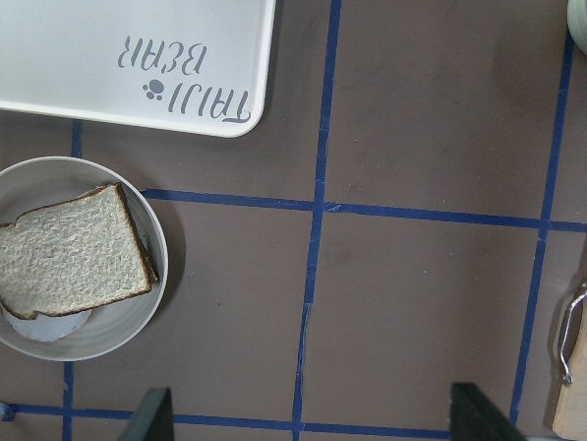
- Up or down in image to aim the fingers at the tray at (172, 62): up
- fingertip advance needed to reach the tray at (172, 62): 30.6 centimeters
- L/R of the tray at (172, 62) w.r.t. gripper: left
